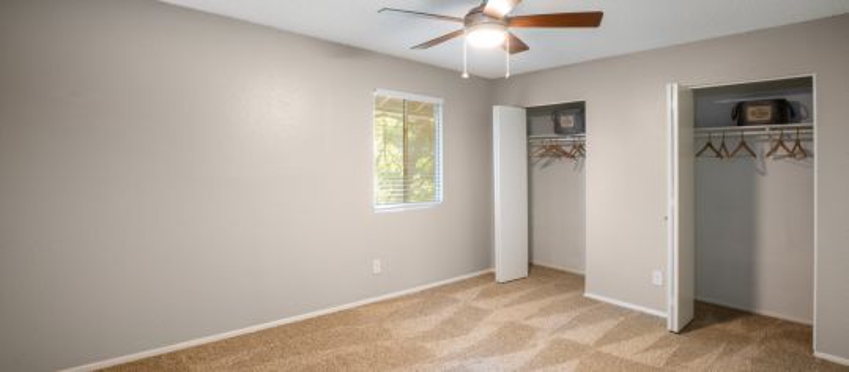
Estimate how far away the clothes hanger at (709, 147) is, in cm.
403.9
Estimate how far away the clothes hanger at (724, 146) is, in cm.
397.4
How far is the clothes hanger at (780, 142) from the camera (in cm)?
363.7
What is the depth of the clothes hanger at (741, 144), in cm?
386.1
